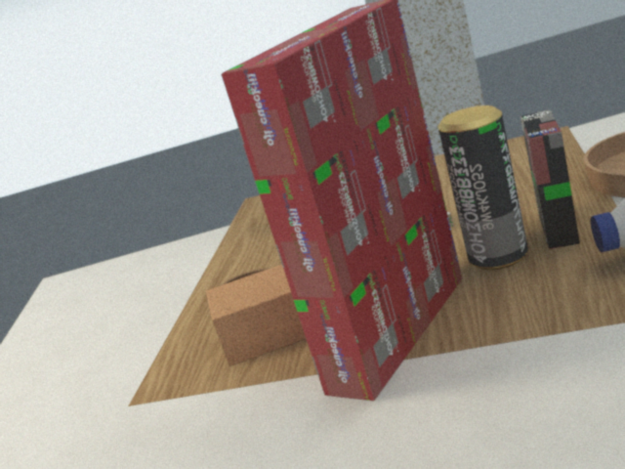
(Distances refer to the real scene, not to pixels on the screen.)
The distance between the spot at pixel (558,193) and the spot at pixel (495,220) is 2.3 inches.
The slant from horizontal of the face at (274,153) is 90 deg.
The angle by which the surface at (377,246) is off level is 90 deg.
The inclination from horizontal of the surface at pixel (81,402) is 0 deg.
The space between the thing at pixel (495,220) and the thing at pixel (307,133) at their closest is 0.7 inches.
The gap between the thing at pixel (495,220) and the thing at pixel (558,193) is 0.7 inches.
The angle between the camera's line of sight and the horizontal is 21 deg.
